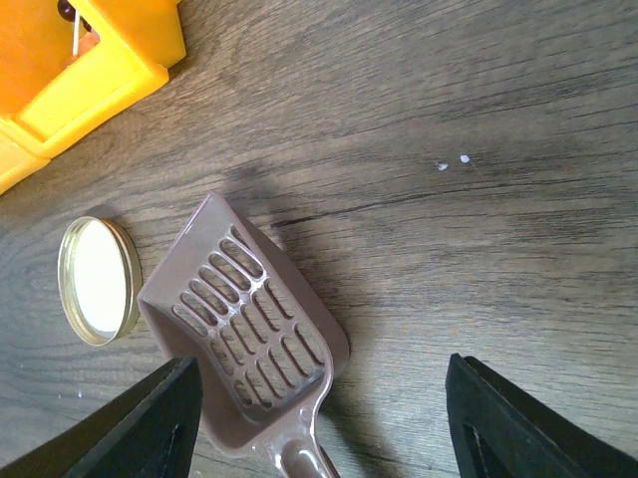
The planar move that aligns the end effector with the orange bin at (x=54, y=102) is 5.6 inches to the left and 2.0 inches up.
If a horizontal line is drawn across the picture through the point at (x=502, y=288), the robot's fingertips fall below it.
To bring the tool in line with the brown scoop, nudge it left.
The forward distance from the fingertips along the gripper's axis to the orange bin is 5.6 inches.
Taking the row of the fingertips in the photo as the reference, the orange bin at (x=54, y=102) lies above it.
